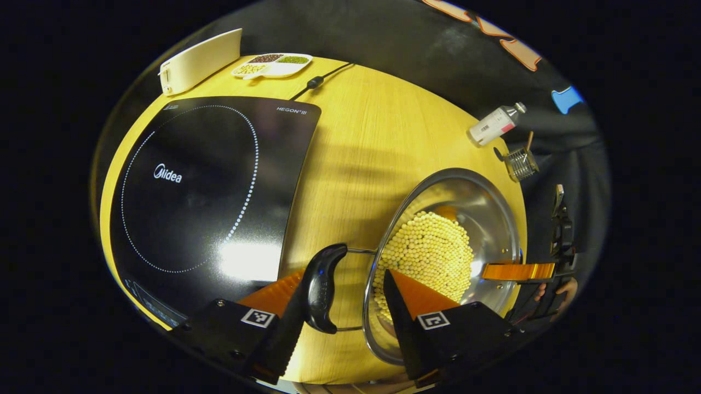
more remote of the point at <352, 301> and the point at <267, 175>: The point at <352, 301>.
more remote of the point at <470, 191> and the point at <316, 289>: The point at <470, 191>.
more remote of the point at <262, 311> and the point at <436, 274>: The point at <436, 274>.
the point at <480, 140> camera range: 0.302 meters.
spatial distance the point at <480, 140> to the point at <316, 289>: 0.443 meters.
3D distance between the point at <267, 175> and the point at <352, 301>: 0.162 meters.
